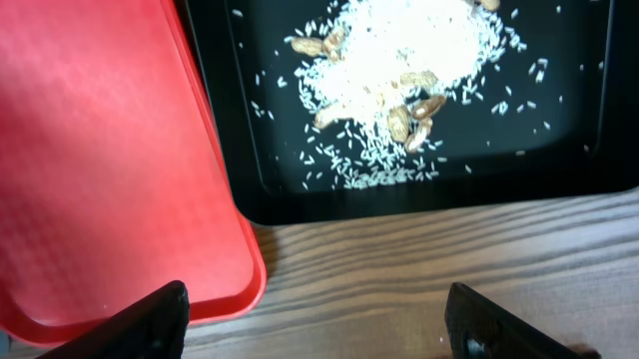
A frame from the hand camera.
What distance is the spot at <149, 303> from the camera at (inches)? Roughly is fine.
3 in.

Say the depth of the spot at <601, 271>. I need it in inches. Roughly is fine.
10 in.

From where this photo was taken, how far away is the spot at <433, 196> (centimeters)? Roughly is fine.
23 cm.

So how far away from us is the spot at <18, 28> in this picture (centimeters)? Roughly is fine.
25 cm.

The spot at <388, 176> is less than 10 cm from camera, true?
No.

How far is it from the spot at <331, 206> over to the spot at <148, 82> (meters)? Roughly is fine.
0.17 m.

